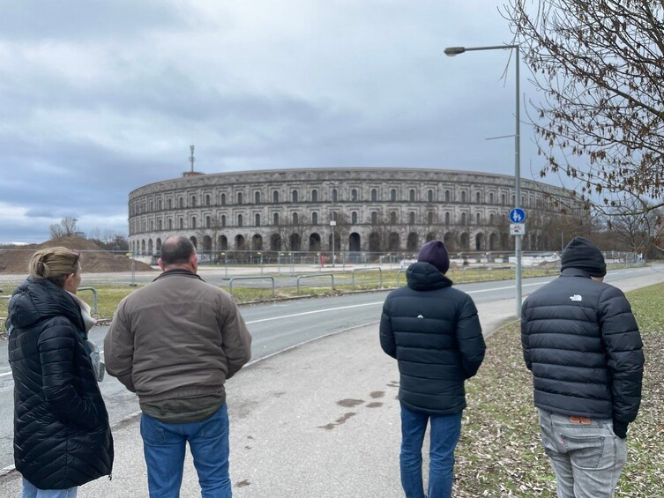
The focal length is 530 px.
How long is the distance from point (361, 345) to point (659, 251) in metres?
6.51

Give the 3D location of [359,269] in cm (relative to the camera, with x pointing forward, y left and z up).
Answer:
(5380, -278, -207)

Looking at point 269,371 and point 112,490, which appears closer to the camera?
point 112,490

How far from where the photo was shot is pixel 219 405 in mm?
3415

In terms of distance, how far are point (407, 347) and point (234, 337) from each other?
4.51ft

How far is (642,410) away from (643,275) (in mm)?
46785

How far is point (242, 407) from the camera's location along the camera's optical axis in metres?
7.21

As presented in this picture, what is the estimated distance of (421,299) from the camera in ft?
13.2

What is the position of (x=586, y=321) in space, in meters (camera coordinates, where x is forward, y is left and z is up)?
(3.31, -1.59, -0.45)

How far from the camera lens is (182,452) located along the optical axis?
11.3 feet

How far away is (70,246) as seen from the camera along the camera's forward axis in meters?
47.8

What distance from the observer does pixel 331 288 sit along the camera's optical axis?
97.1ft

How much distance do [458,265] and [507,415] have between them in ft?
189

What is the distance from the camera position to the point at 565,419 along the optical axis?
340cm

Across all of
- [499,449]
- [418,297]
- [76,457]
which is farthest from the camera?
[499,449]

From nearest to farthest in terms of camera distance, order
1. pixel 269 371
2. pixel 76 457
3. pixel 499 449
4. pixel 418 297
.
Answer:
1. pixel 76 457
2. pixel 418 297
3. pixel 499 449
4. pixel 269 371

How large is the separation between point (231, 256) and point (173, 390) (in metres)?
54.2

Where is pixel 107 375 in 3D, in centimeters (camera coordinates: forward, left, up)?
(921, 392, -222)

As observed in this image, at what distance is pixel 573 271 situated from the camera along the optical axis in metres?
3.57

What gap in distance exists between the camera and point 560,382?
11.2ft

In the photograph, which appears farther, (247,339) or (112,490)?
(112,490)

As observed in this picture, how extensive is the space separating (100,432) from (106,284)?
30.9 meters

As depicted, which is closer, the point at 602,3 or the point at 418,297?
the point at 418,297
